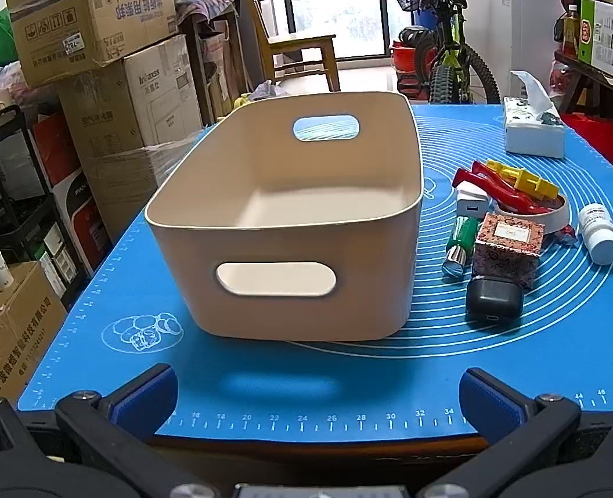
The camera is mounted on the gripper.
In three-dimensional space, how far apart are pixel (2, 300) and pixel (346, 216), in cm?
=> 86.6 cm
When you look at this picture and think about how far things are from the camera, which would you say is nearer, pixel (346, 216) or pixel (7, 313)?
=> pixel (346, 216)
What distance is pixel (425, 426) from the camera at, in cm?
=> 26.0 cm
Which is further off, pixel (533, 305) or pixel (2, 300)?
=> pixel (2, 300)
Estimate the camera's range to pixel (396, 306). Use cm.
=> 30.5 cm
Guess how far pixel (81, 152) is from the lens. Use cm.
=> 112.8 cm
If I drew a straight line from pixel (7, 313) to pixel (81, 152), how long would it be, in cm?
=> 52.2 cm
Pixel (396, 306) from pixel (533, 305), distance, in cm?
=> 13.2 cm
